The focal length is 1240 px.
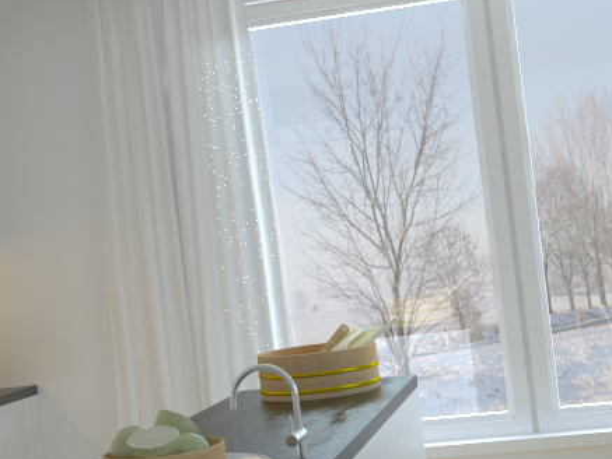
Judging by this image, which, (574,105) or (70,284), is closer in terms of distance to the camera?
(574,105)

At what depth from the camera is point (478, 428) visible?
16.7ft

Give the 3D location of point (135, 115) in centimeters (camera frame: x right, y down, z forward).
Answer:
(-72, -48, 527)

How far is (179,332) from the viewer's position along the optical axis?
17.1 ft

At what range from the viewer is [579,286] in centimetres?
505

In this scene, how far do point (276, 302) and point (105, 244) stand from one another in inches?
30.8

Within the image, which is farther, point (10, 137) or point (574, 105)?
point (10, 137)

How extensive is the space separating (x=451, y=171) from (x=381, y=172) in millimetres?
294

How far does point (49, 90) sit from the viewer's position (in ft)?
17.8

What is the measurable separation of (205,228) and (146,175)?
349mm

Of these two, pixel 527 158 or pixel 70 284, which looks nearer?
pixel 527 158

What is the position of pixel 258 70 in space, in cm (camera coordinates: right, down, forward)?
(-20, -68, 532)

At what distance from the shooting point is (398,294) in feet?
17.1

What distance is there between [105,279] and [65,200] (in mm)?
387

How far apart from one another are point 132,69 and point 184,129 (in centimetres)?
35

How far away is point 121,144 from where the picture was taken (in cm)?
528

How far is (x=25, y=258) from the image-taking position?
5.44 metres

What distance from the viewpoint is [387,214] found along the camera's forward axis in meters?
5.21

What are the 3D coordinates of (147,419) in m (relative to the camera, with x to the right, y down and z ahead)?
(-0.67, 0.80, 5.24)

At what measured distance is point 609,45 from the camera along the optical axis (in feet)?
16.5

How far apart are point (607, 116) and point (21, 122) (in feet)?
8.21
